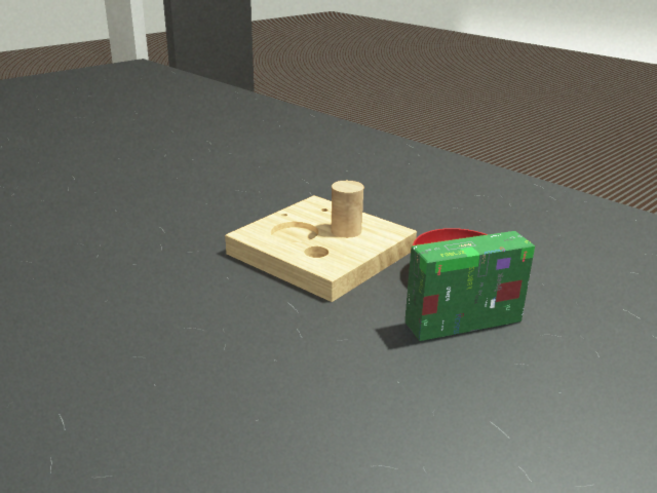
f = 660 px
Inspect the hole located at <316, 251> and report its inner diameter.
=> roughly 1.9 cm
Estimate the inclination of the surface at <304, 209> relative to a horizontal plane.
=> roughly 0 degrees
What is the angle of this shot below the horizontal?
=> roughly 27 degrees
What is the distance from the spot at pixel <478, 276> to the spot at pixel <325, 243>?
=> roughly 13.3 cm
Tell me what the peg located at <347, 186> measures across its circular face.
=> roughly 2.4 cm
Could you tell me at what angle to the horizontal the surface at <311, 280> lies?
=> roughly 90 degrees
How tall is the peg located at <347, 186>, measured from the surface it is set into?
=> roughly 3.8 cm
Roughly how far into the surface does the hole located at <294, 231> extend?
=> roughly 0.5 cm
